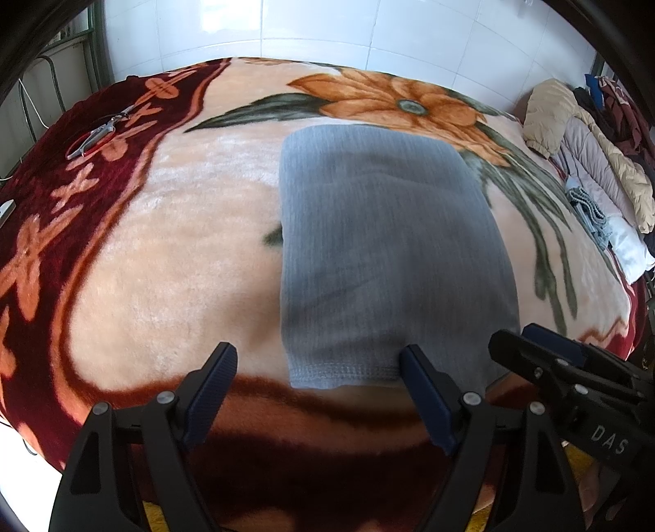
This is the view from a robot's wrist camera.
From the camera, how far is the surface at (461, 236)? Answer: 15.1 centimetres or so.
Please report the distance between the lens and the surface at (200, 133). Answer: 26.1 centimetres from the camera.
Please tell me the depth of the floral blanket located at (172, 254) as seen from the camera. Answer: Roughly 15.4 centimetres from the viewpoint.
Is it the case that the grey pants located at (385, 254) lies farther from the camera than the surface at (250, 178)? Reply YES or NO. Answer: NO
Does the surface at (452, 241) or the surface at (299, 335) sit farther from the camera? Answer: The surface at (452, 241) is further away.
How far are the grey pants located at (385, 254) and the surface at (452, 241) from each other? Answer: approx 5.6 centimetres
The surface at (200, 133) from the surface at (250, 178), distance? Answer: The distance is about 14.8 centimetres.
Would you say the surface at (471, 355) lies more than 30 centimetres from where the camera is? Reply YES or NO. Answer: NO
